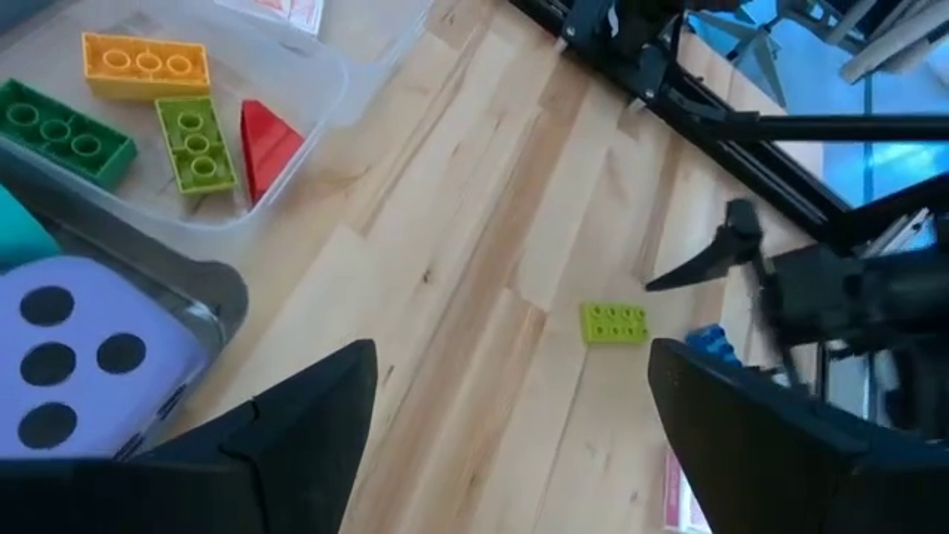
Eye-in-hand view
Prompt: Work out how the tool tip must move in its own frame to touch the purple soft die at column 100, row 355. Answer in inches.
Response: Left by 6.4 in, then down by 1.6 in, then forward by 2.8 in

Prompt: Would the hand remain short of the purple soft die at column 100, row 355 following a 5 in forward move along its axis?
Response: No

